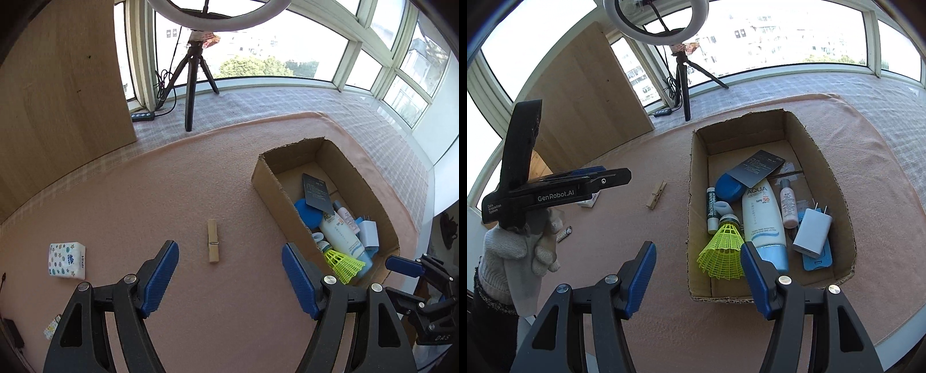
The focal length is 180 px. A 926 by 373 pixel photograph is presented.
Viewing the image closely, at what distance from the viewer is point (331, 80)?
67.3cm

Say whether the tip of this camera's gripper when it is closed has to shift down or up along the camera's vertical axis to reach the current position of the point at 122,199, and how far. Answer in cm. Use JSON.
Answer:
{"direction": "up", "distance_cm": 2.8}

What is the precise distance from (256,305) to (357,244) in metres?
0.171

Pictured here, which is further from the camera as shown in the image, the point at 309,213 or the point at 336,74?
the point at 336,74

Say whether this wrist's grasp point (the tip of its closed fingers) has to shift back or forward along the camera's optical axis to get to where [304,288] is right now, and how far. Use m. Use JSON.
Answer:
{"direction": "back", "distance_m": 0.058}

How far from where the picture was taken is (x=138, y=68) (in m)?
0.280

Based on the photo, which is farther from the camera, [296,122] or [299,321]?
[296,122]

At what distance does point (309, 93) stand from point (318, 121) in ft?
0.760

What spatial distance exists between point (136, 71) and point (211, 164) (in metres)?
0.291

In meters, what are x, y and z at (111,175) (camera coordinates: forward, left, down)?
(0.269, 0.219, -0.037)

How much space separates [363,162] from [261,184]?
34.6 cm

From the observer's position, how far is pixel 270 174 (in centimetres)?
22.3

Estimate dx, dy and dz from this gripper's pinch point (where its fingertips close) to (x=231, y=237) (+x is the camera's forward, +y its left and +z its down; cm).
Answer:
(11.1, -0.1, 2.3)

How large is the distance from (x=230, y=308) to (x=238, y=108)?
432 mm

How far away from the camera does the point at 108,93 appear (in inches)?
8.66

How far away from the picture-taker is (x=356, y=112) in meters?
0.574

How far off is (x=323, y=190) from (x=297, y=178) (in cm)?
5.3

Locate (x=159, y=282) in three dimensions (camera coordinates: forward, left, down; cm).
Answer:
(7.8, 3.6, 4.5)

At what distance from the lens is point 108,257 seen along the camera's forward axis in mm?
199

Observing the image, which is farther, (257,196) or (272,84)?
(272,84)

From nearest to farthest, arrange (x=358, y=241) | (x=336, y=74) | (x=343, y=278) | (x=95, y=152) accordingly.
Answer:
(x=343, y=278) < (x=358, y=241) < (x=95, y=152) < (x=336, y=74)

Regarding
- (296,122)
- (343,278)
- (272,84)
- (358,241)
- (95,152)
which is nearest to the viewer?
(343,278)

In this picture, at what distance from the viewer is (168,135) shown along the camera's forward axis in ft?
1.100

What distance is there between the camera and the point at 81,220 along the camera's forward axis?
21.8 centimetres

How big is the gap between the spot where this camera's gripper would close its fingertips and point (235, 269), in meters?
0.108

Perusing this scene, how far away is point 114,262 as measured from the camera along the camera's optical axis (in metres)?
0.198

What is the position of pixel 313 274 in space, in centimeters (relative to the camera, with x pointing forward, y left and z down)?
(7.6, -4.2, 4.0)
